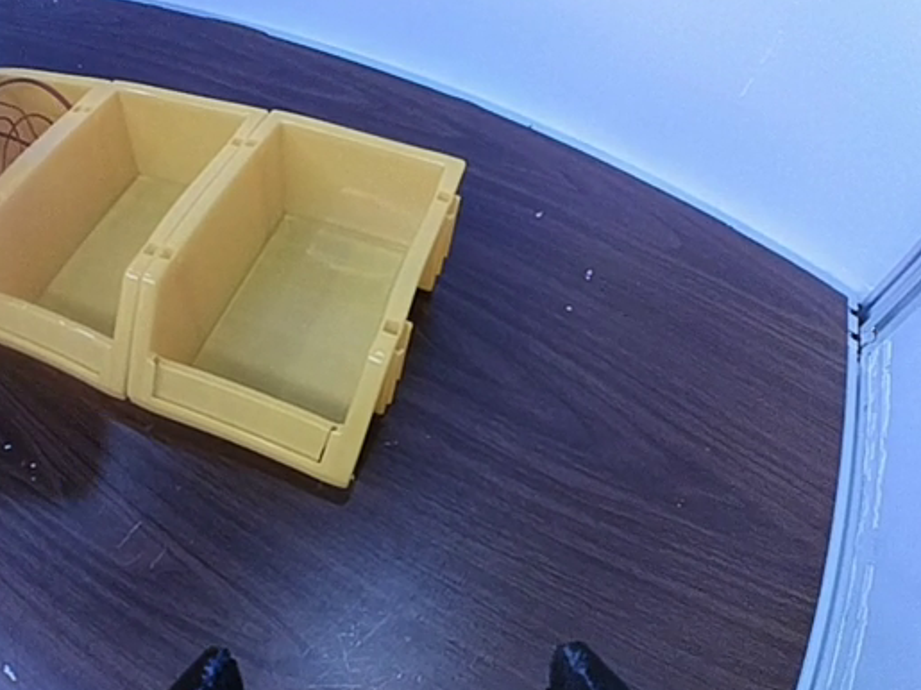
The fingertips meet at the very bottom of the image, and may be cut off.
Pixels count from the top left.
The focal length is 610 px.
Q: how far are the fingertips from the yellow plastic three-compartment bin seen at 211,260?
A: Approximately 25.9 centimeters
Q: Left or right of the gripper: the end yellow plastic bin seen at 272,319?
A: Left
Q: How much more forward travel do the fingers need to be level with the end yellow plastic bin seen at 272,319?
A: Approximately 26.4 centimeters
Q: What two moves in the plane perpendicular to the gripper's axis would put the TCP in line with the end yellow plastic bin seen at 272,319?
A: 6.8 centimeters to the left and 3.3 centimeters down
